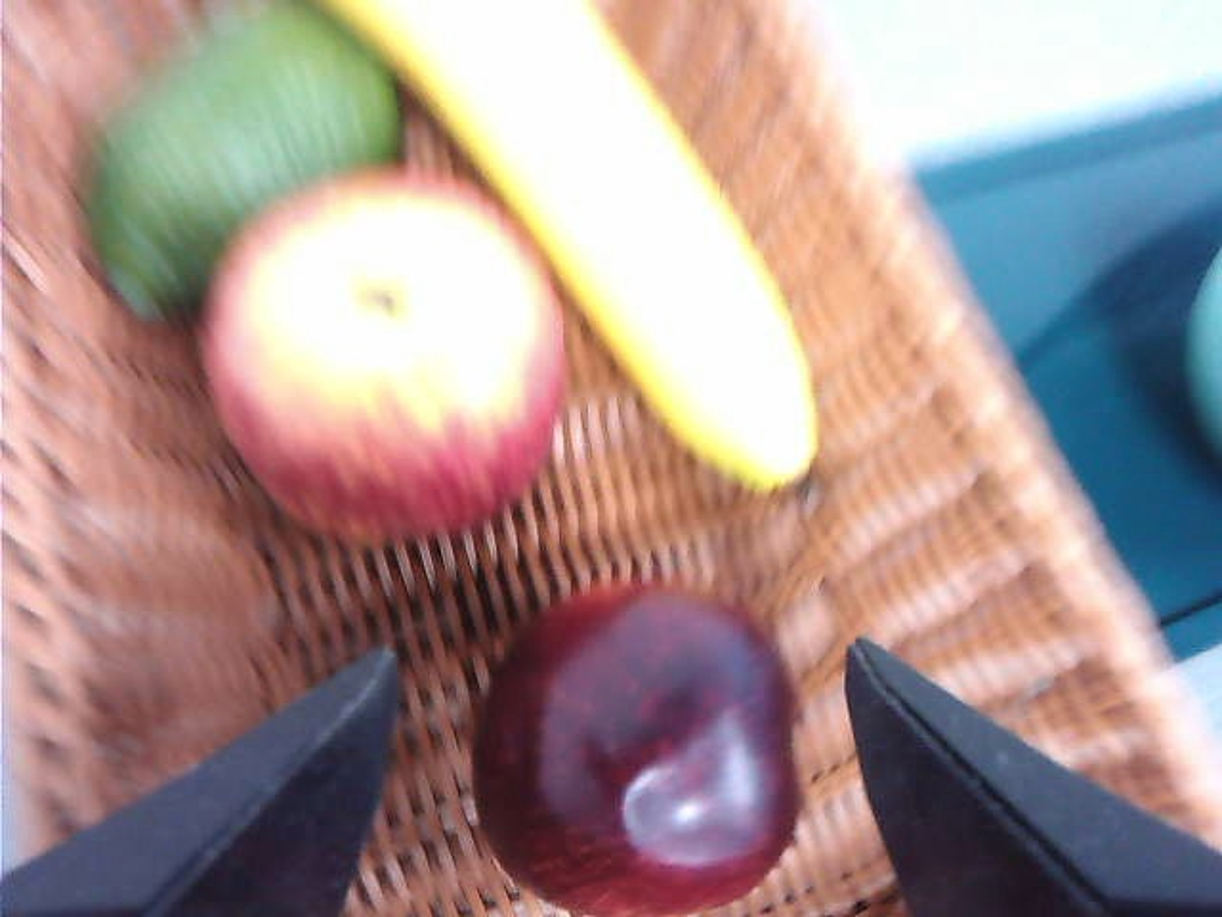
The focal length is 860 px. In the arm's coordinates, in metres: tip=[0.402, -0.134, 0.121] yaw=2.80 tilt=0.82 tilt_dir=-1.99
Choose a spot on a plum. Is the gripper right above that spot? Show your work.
Plum: pixel (634, 747)
Going straight down, the gripper lands at: (621, 698)
Error right in the picture ≈ 0.003 m
Error up in the picture ≈ -0.008 m
Picture right, in the arm's axes = (cos(yaw), sin(yaw)) = (cos(2.80), sin(2.80)) = (-0.942, 0.335)
Picture up, in the arm's axes = (-sin(yaw), cos(yaw)) = (-0.335, -0.942)
Move = error right × picture right + error up × picture up = 0.003 × (-0.942, 0.335) + (-0.008) × (-0.335, -0.942) = (0.000, 0.009) m
Target = tip + move = (0.402, -0.134) + (0.000, 0.009) = (0.402, -0.125) m
Distance to move = √(0.000² + 0.009²) = 0.009 m
Lined up (within 0.02 m)? 0.009 < 0.02, so yes
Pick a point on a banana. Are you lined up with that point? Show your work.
Banana: pixel (602, 211)
Going straight down, the gripper lands at: (621, 698)
Error right in the picture ≈ -0.003 m
Error up in the picture ≈ 0.108 m
Picture right, in the arm's axes = (cos(yaw), sin(yaw)) = (cos(2.80), sin(2.80)) = (-0.942, 0.335)
Picture up, in the arm's axes = (-sin(yaw), cos(yaw)) = (-0.335, -0.942)
Move = error right × picture right + error up × picture up = -0.003 × (-0.942, 0.335) + 0.108 × (-0.335, -0.942) = (-0.033, -0.103) m
Target = tip + move = (0.402, -0.134) + (-0.033, -0.103) = (0.369, -0.237) m
Distance to move = √((-0.033)² + (-0.103)²) = 0.108 m
Lined up (within 0.02 m)? 0.108 ≥ 0.02, so no
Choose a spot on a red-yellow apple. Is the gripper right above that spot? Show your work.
Red-yellow apple: pixel (386, 354)
Going straight down, the gripper lands at: (621, 698)
Error right in the picture ≈ -0.043 m
Error up in the picture ≈ 0.057 m
Picture right, in the arm's axes = (cos(yaw), sin(yaw)) = (cos(2.80), sin(2.80)) = (-0.942, 0.335)
Picture up, in the arm's axes = (-sin(yaw), cos(yaw)) = (-0.335, -0.942)
Move = error right × picture right + error up × picture up = -0.043 × (-0.942, 0.335) + 0.057 × (-0.335, -0.942) = (0.021, -0.068) m
Target = tip + move = (0.402, -0.134) + (0.021, -0.068) = (0.423, -0.202) m
Distance to move = √(0.021² + (-0.068)²) = 0.071 m
Lined up (within 0.02 m)? 0.071 ≥ 0.02, so no
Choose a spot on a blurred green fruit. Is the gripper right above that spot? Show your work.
Blurred green fruit: pixel (239, 149)
Going straight down, the gripper lands at: (621, 698)
Error right in the picture ≈ -0.080 m
Error up in the picture ≈ 0.113 m
Picture right, in the arm's axes = (cos(yaw), sin(yaw)) = (cos(2.80), sin(2.80)) = (-0.942, 0.335)
Picture up, in the arm's axes = (-sin(yaw), cos(yaw)) = (-0.335, -0.942)
Move = error right × picture right + error up × picture up = -0.080 × (-0.942, 0.335) + 0.113 × (-0.335, -0.942) = (0.038, -0.133) m
Target = tip + move = (0.402, -0.134) + (0.038, -0.133) = (0.440, -0.267) m
Distance to move = √(0.038² + (-0.133)²) = 0.138 m
Lined up (within 0.02 m)? 0.138 ≥ 0.02, so no
